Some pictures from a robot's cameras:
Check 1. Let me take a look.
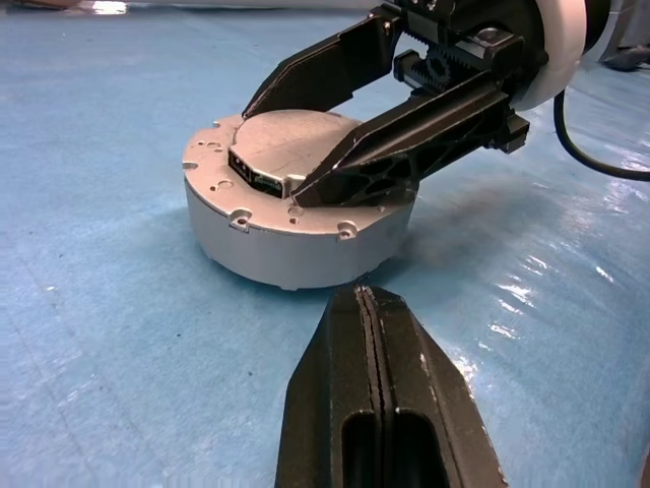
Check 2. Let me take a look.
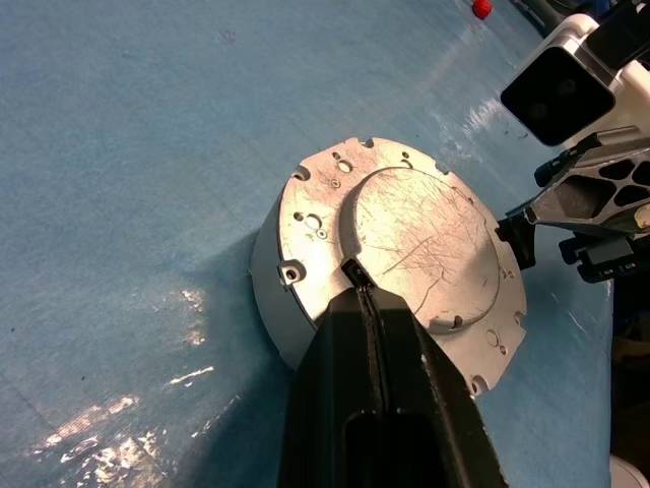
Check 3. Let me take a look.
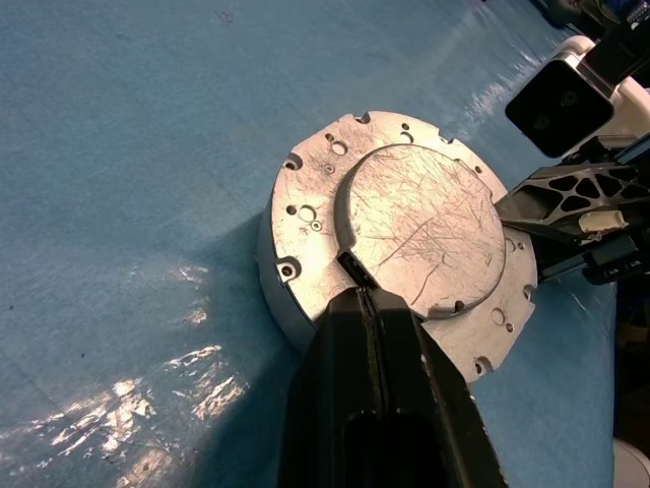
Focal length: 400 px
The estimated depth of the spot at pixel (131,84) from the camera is 15.5 cm.
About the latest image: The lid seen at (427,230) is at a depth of 11.6 cm.
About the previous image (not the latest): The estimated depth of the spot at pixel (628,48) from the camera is 14.0 cm.
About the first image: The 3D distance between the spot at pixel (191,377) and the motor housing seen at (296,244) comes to 4.9 cm.
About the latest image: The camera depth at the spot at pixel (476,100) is 32.3 cm.
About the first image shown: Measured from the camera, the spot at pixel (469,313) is 14.8 cm away.
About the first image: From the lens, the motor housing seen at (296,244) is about 12.4 cm away.
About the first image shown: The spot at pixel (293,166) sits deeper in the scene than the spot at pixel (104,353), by 2.2 cm.
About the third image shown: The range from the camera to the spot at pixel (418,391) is 6.2 cm.
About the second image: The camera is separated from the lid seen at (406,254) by 11.7 cm.
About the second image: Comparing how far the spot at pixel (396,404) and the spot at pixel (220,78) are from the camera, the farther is the spot at pixel (220,78).
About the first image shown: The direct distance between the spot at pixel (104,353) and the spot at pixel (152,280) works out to 3.3 cm.
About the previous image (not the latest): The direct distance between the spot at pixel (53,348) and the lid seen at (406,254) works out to 9.7 cm.
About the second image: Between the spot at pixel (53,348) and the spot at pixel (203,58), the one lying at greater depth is the spot at pixel (203,58).
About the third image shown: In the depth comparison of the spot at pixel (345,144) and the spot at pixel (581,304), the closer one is the spot at pixel (345,144).
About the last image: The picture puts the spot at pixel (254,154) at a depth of 16.6 cm.
